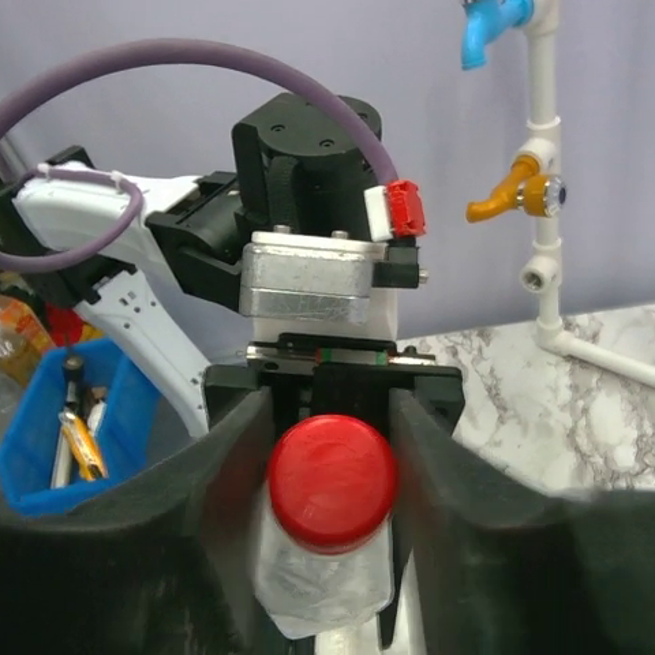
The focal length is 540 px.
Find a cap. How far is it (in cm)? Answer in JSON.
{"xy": [330, 476], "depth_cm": 12.1}
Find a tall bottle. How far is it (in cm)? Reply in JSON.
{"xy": [10, 313], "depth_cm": 85.8}
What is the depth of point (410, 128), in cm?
65.5
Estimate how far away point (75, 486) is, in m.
0.666
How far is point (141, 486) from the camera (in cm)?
8.4
